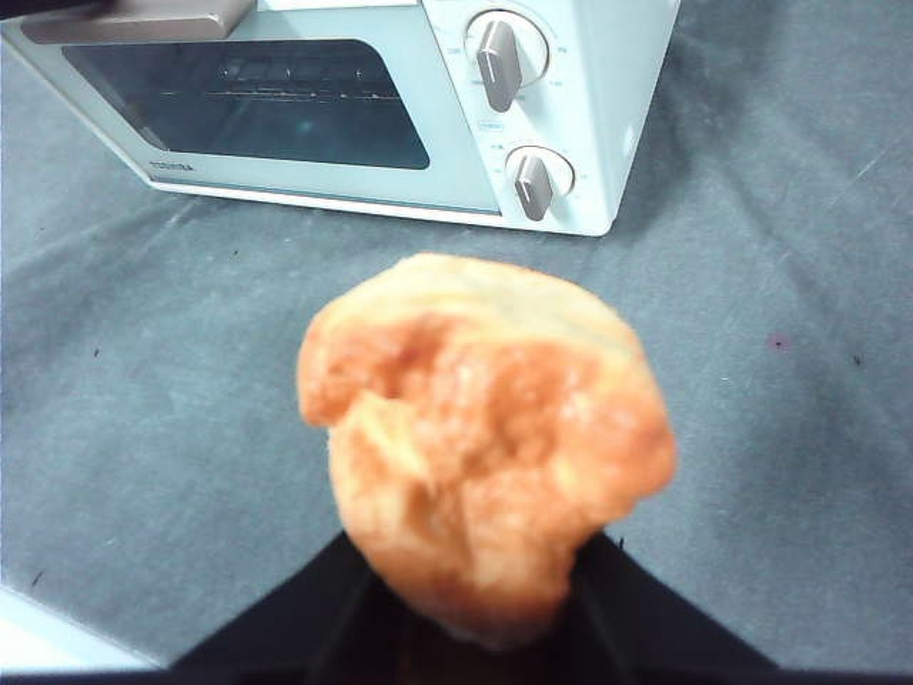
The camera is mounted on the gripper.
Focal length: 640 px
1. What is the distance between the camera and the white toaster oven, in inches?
11.7 inches
